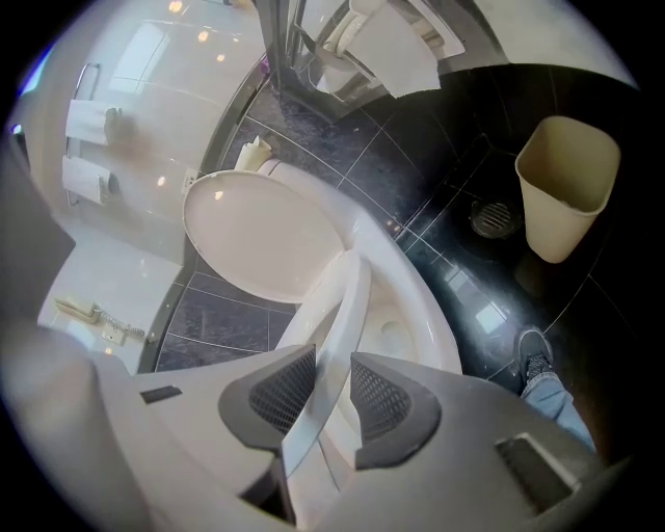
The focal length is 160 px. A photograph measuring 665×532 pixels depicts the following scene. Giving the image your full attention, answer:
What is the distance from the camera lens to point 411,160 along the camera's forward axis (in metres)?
0.531

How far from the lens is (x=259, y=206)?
1.122ft

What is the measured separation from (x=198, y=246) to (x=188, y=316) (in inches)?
12.72

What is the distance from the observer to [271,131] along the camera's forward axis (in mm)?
386

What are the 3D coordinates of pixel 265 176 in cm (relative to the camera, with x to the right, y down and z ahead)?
(-14.7, -20.8, 29.8)

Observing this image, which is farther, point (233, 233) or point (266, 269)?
point (266, 269)

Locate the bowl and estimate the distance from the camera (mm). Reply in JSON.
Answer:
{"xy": [416, 296], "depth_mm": 237}

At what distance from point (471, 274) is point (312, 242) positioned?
1.842ft

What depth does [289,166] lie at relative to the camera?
40.3 centimetres

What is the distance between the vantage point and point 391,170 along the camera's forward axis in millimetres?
552

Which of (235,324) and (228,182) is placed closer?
(228,182)

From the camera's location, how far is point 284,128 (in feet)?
1.276

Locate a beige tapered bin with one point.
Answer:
[566, 188]

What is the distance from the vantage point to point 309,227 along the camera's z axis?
37.8 centimetres

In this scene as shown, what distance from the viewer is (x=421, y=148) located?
1.628 feet

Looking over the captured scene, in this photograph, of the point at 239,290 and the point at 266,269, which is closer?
the point at 266,269

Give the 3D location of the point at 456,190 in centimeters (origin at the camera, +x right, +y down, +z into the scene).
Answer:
(56.0, -36.5, 55.7)

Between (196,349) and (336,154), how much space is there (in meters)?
0.860

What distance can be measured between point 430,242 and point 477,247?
19.9 centimetres
